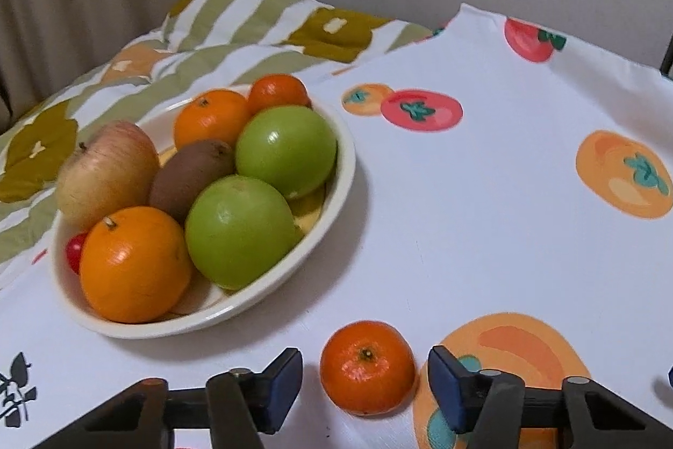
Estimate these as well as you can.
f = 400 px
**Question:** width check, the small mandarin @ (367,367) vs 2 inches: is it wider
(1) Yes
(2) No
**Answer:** 2

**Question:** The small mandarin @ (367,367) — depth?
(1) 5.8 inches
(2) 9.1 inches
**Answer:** 1

